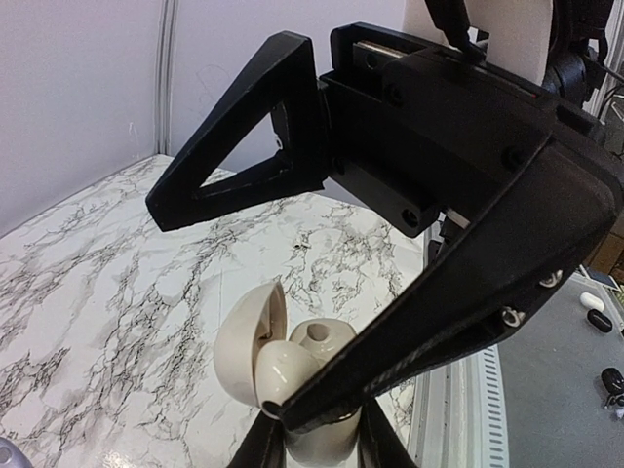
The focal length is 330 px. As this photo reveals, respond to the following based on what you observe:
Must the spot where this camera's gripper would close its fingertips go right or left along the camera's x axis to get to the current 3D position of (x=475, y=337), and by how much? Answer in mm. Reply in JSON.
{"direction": "right", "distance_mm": 44}

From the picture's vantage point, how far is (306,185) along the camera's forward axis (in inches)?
5.47

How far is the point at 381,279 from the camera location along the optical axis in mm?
509

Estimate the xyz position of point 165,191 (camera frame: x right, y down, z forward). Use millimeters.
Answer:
(-48, -15, 94)

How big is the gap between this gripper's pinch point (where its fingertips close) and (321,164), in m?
0.096

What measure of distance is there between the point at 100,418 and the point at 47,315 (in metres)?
0.175

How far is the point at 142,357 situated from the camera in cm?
31.4

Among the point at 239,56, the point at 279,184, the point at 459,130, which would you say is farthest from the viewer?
the point at 239,56

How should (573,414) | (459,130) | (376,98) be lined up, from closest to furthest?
1. (459,130)
2. (376,98)
3. (573,414)

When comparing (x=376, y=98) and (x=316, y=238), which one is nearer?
(x=376, y=98)

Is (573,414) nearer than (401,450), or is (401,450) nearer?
(401,450)

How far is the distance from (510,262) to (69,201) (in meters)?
0.733

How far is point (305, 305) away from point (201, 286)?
0.145m

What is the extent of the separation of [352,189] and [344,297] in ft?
1.099

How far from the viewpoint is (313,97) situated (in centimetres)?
11.2

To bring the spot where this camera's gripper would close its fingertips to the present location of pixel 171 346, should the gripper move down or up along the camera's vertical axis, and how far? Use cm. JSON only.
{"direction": "down", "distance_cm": 6.7}

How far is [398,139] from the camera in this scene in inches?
4.23

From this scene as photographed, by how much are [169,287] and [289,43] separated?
0.391m

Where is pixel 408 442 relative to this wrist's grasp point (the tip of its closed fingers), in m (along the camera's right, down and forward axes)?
(0.091, 0.152, 0.193)

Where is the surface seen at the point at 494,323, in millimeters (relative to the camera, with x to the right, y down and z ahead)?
(50, 23, 82)

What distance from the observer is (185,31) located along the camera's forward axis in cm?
67.5

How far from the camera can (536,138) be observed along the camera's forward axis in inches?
2.35

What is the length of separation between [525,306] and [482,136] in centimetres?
4.7

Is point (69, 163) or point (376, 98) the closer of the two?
point (376, 98)

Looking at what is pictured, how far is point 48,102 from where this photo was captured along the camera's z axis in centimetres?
45.0

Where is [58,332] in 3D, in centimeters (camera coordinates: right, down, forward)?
(-31.4, 11.1, 30.3)

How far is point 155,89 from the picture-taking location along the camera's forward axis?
2.415 ft
